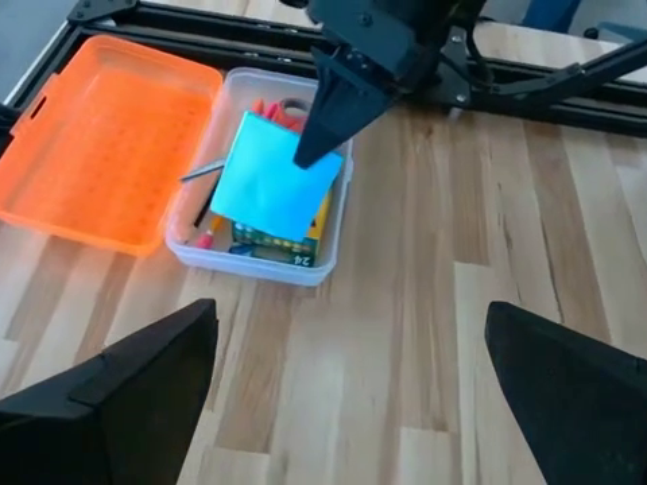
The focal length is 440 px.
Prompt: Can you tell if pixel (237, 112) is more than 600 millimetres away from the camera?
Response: no

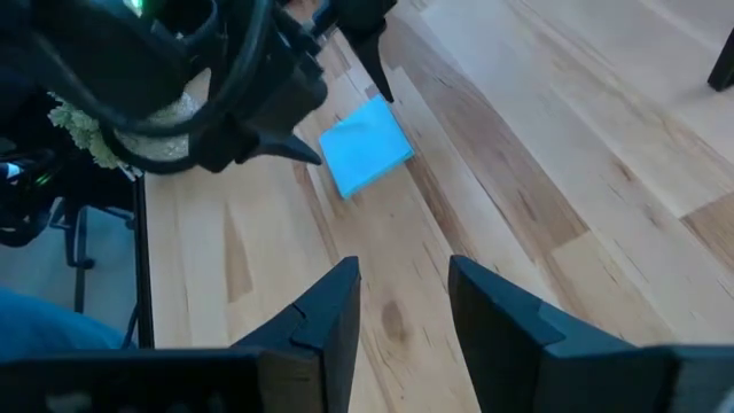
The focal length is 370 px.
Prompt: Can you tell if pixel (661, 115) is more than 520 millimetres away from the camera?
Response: no

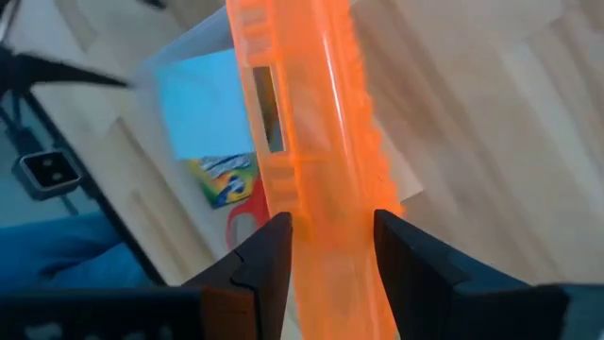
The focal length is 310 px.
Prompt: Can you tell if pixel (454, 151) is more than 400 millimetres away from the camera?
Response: no

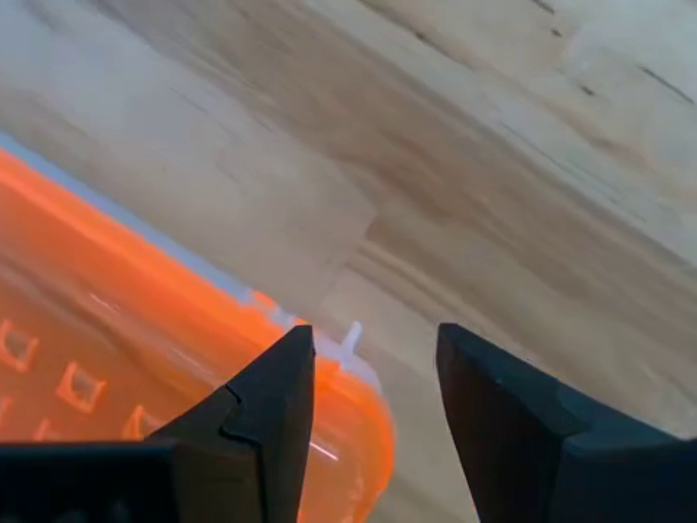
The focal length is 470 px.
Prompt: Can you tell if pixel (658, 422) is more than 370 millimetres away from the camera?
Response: no

